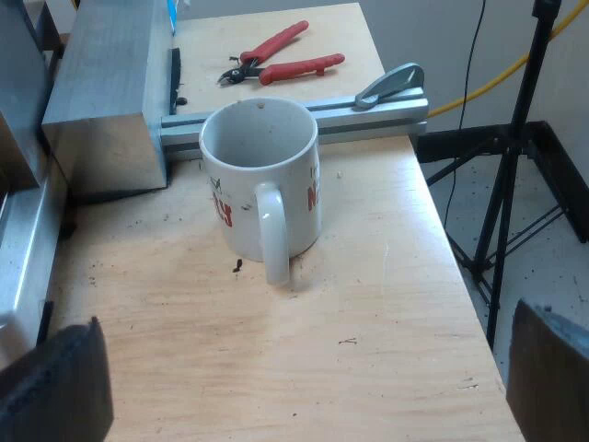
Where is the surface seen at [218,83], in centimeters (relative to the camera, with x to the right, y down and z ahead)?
(-9.0, -15.9, 60.5)

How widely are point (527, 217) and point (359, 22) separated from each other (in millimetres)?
969

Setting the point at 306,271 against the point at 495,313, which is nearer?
the point at 306,271

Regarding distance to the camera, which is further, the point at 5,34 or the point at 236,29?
the point at 236,29

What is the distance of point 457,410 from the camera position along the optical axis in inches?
13.65

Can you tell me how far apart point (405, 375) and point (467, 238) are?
1.116m

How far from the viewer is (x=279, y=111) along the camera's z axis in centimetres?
42.1

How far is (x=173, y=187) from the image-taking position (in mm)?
501

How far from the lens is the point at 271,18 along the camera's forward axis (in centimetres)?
69.6

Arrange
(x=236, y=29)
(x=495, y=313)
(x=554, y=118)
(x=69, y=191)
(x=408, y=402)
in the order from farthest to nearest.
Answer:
(x=554, y=118), (x=495, y=313), (x=236, y=29), (x=69, y=191), (x=408, y=402)

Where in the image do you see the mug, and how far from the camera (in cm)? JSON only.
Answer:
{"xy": [262, 175], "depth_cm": 36.4}

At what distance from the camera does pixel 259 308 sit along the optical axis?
40.7 cm

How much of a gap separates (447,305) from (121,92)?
1.002ft

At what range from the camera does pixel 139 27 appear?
1.759ft

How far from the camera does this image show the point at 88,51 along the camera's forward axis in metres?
0.508

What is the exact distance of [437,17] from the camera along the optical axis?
129.7 centimetres

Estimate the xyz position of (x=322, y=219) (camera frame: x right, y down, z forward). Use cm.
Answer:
(1.7, -0.9, 46.4)

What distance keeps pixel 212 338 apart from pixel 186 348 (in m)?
0.019
